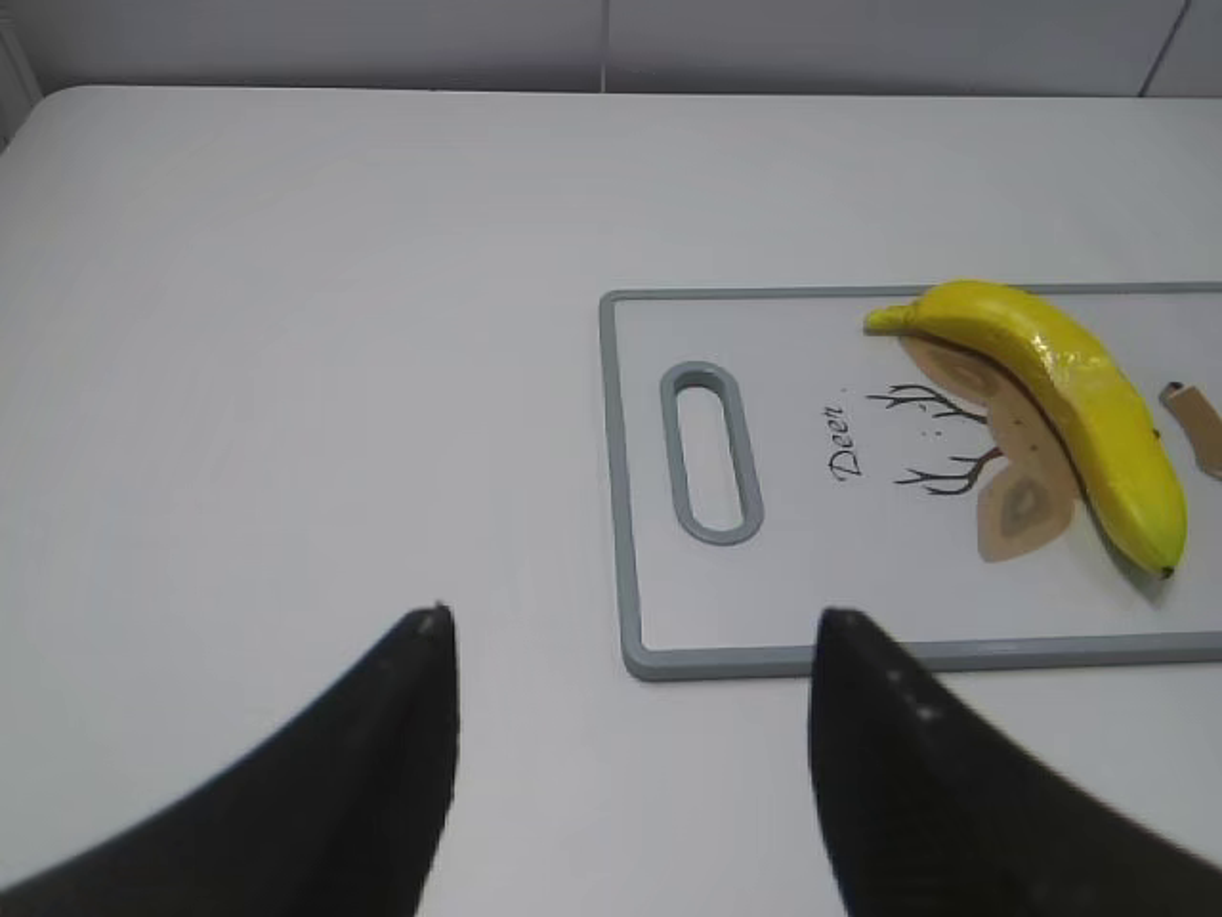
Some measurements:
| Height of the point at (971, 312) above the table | 3.0 centimetres |
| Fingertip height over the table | 23.1 centimetres |
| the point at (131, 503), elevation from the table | 0.0 centimetres |
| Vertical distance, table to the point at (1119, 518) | 2.2 centimetres |
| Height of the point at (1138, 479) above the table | 3.1 centimetres |
